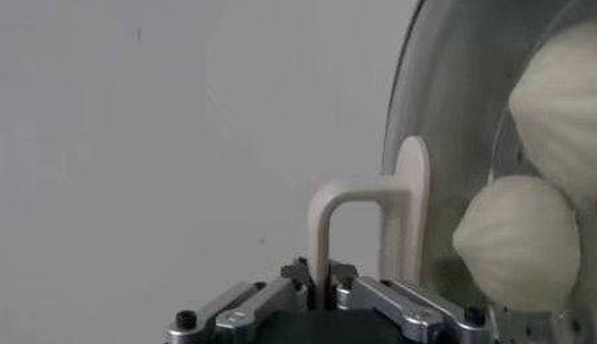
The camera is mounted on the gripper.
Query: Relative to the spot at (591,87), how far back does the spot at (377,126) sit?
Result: Estimated 309 millimetres.
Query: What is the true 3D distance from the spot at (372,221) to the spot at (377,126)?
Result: ~106 millimetres
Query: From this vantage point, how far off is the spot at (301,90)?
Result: Maybe 471 millimetres.
